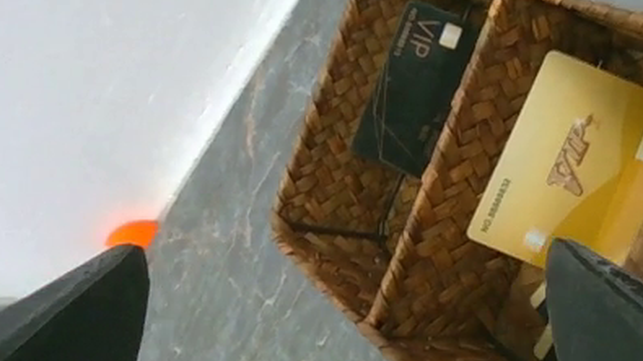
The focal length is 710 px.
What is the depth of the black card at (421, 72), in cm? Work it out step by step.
Real span ≈ 8.6 cm
Opposite edges: (385, 165), (447, 8)
Span in pixels = √((447 − 385)² + (165 − 8)²) = 169 px
Distance = focal length × real span / span in pixels = 710 × 8.6 / 169 = 36.1 cm
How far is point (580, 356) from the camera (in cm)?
12.6
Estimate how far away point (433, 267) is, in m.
0.299
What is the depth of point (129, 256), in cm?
13.7
